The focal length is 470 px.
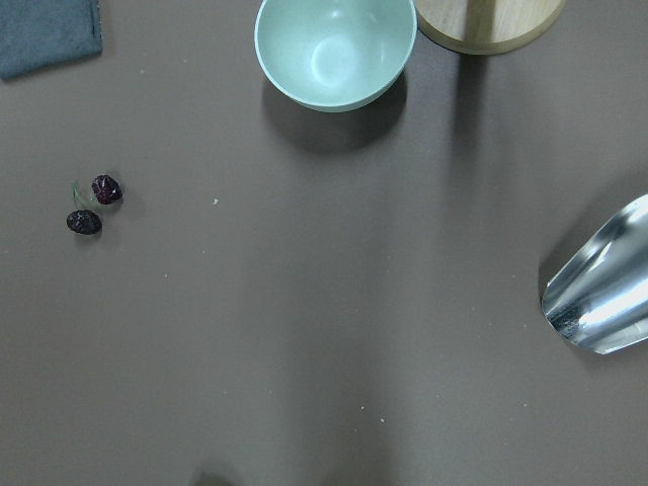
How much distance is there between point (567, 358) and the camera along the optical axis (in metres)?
0.381

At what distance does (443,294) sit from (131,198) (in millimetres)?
307

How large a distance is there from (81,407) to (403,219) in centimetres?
34.5

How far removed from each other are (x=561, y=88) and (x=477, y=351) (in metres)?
0.239

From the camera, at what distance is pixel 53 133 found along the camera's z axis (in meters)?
0.475

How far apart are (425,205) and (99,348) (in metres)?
0.330

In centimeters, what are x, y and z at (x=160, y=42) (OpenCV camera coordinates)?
(-16.5, -20.0, 46.9)

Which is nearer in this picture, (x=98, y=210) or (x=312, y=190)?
(x=312, y=190)

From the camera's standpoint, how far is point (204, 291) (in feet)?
1.419

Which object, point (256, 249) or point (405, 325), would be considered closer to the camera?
point (405, 325)

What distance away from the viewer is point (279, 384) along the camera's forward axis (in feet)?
1.354

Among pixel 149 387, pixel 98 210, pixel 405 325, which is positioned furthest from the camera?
pixel 98 210

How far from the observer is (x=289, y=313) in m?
0.419

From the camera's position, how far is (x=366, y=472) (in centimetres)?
39.4

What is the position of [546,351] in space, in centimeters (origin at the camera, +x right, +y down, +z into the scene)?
(18.2, 9.1, 38.5)

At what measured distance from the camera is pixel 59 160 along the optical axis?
470mm

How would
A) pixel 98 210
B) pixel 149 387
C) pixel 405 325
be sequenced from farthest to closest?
pixel 98 210, pixel 149 387, pixel 405 325

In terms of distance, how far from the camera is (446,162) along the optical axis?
16.30 inches

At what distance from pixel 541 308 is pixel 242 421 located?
274 millimetres

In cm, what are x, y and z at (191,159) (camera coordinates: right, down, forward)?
(-12.8, -7.9, 44.9)

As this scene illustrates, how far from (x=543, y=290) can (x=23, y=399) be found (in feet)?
1.595

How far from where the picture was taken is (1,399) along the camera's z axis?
450 mm
